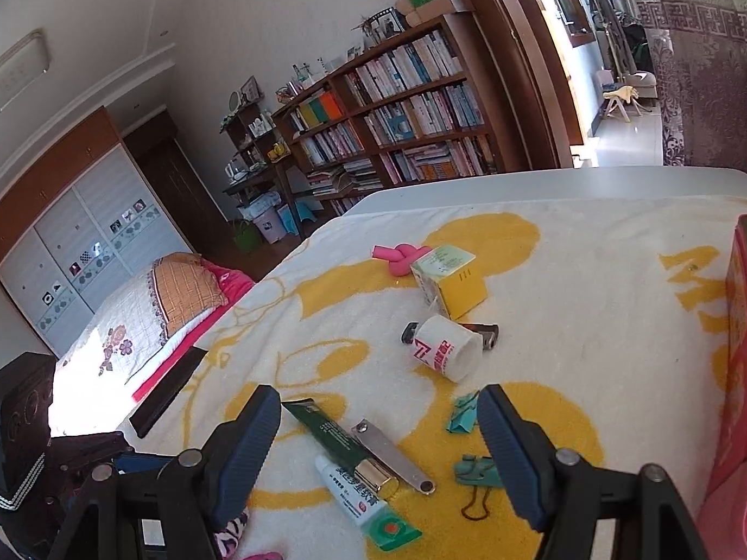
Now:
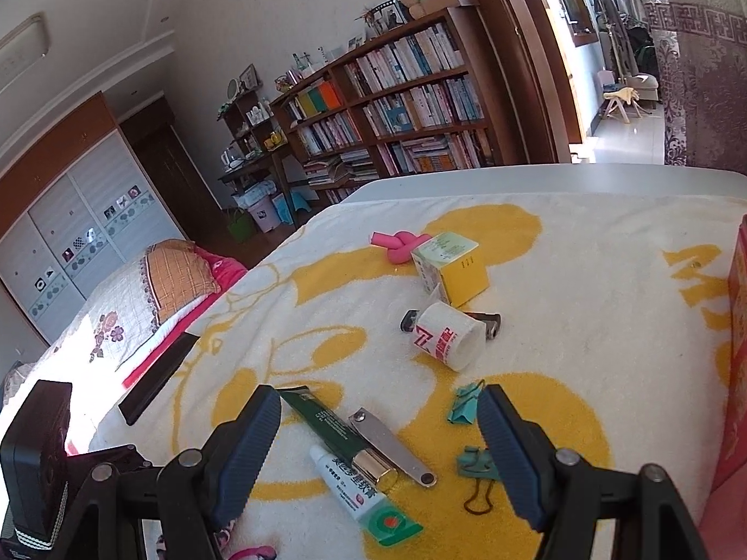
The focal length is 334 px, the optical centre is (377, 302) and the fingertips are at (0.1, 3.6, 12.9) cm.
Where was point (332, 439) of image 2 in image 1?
[336, 450]
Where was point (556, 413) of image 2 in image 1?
[553, 419]
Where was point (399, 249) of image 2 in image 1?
[400, 261]
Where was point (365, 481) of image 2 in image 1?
[367, 489]
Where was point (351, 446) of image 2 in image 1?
[354, 456]
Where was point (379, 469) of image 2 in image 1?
[380, 478]
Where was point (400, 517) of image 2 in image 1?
[401, 523]
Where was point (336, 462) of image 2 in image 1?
[340, 471]
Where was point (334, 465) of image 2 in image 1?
[338, 475]
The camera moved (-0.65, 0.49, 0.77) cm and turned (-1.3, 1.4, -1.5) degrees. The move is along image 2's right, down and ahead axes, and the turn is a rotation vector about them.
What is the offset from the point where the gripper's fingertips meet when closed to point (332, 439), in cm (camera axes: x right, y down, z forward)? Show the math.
In image 1: (336, 450)
Lens distortion: small
Without the rotation = (336, 450) rotated by (1.3, -1.4, 1.5) degrees = (324, 440)
Shift in x = 324 - 332 = -8 px, too small to triangulate
Estimated depth ≈ 20.1 cm
Right of the camera ≈ -2.9 cm
Down from the camera ≈ 8.8 cm
Offset = (right, down, depth) - fingertips = (-2.9, 8.8, 20.1) - (0.1, 3.6, 12.9) = (-3.0, 5.2, 7.2) cm
Between the fingers? no
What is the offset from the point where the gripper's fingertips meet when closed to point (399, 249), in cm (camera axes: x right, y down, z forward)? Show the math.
In image 1: (400, 261)
Lens distortion: small
Without the rotation = (400, 261) rotated by (1.3, -1.4, 1.5) degrees = (393, 254)
Shift in x = 393 - 399 = -6 px, too small to triangulate
Estimated depth ≈ 36.3 cm
Right of the camera = (x - centre x) × depth / focal length = (399 - 377) × 36.3 / 334 = 2.4 cm
Down from the camera = (y - centre y) × depth / focal length = (249 - 302) × 36.3 / 334 = -5.8 cm
Offset = (right, down, depth) - fingertips = (2.4, -5.8, 36.3) - (0.1, 3.6, 12.9) = (2.3, -9.4, 23.4) cm
Between the fingers? no
